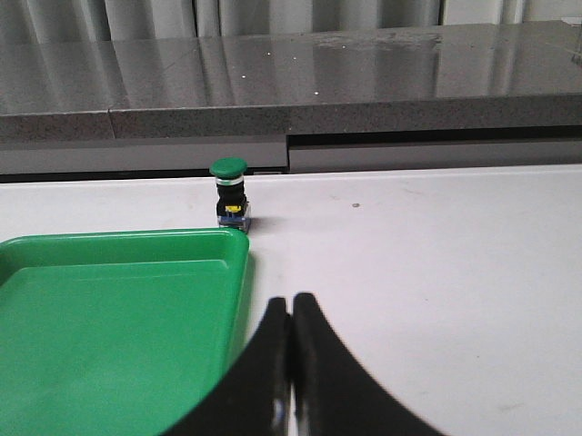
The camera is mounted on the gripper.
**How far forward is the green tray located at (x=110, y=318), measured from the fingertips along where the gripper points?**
22.1 centimetres

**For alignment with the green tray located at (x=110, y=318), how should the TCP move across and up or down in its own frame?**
left 15.3 centimetres, then down 14.8 centimetres

